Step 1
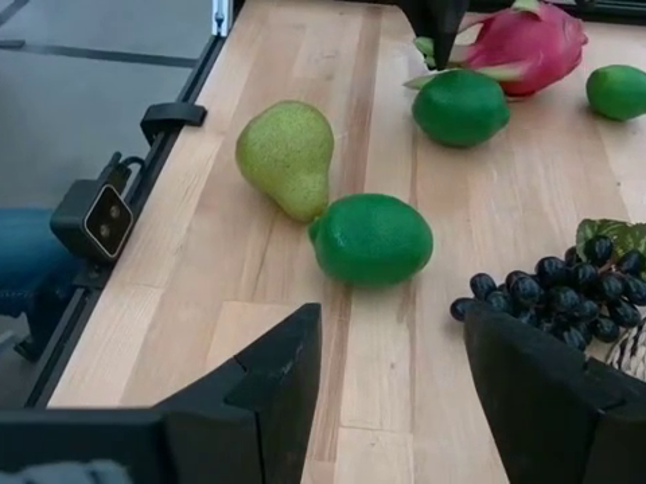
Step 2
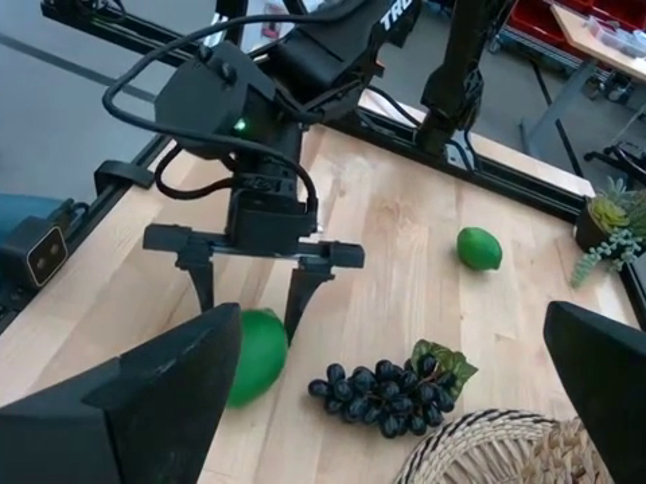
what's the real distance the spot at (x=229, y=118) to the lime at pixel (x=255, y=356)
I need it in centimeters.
18.2
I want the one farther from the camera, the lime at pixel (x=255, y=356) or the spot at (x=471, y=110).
spot at (x=471, y=110)
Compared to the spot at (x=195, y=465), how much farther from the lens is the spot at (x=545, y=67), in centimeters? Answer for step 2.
358.2
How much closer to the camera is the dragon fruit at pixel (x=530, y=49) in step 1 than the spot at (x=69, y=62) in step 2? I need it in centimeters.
150.6
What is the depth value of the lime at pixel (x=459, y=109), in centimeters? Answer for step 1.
37.5
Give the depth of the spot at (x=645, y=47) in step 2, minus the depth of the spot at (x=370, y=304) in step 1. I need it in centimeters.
181.7
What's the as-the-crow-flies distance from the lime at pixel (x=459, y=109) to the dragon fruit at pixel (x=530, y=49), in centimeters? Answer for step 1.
10.1
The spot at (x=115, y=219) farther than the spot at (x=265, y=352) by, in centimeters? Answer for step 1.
25.7
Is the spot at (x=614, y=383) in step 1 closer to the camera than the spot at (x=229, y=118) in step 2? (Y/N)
Y
